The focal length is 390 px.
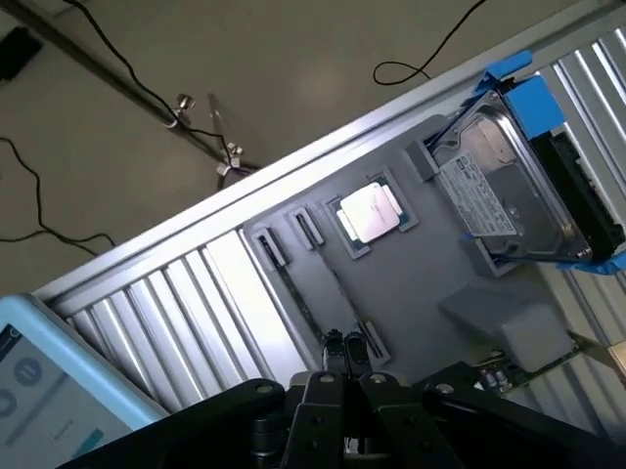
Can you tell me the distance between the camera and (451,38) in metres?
1.189

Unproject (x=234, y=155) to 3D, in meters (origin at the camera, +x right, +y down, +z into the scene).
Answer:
(-0.171, -0.182, 0.843)

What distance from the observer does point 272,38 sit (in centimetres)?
121.7

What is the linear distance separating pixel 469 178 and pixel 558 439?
20.2cm

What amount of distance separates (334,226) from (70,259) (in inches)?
46.77

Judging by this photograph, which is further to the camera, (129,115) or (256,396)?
(129,115)

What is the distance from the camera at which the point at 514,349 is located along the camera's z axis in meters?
0.195

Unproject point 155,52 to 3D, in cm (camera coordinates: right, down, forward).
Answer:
(-50.8, -60.3, 123.1)

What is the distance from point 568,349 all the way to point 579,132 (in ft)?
0.775

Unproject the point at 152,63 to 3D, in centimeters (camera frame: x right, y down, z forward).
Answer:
(-51.6, -56.8, 123.0)

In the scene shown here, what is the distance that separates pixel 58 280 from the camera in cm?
35.0

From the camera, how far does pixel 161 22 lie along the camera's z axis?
1235mm

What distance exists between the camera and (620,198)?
33.5 centimetres

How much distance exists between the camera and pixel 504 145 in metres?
0.198

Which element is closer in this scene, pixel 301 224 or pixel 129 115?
pixel 301 224

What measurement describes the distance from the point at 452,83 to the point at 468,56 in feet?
3.307

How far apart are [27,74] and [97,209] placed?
51.2 cm

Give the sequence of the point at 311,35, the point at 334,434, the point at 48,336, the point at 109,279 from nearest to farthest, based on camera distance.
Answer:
the point at 334,434 < the point at 48,336 < the point at 109,279 < the point at 311,35

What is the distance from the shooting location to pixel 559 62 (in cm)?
34.1

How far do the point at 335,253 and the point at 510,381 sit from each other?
161 mm

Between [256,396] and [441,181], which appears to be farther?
[441,181]

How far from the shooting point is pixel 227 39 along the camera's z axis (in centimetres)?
122.2

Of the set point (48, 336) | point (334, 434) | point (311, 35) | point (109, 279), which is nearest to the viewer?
point (334, 434)
